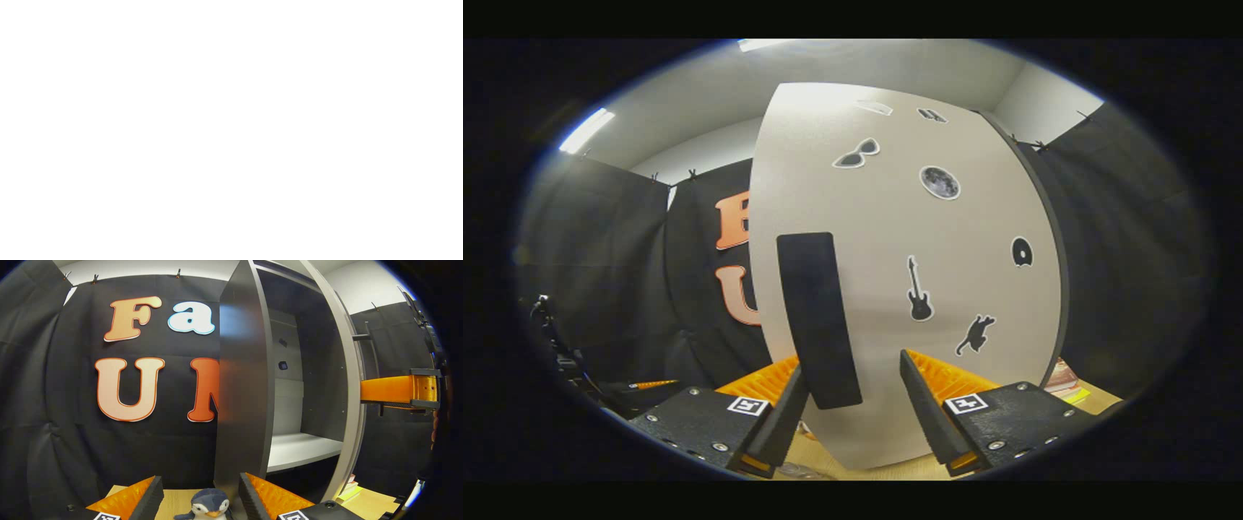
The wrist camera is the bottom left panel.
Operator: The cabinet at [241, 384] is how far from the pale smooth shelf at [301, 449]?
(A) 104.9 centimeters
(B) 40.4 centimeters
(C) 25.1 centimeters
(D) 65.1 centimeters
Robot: C
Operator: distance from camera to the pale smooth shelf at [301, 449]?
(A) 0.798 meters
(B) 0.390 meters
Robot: B
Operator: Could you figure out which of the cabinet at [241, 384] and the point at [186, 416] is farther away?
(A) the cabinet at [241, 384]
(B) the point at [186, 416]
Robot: B
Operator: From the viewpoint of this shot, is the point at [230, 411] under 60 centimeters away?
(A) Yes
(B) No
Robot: A
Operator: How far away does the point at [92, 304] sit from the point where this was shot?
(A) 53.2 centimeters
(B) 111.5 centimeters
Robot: A
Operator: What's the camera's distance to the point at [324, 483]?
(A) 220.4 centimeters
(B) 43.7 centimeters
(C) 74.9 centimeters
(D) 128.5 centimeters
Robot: B
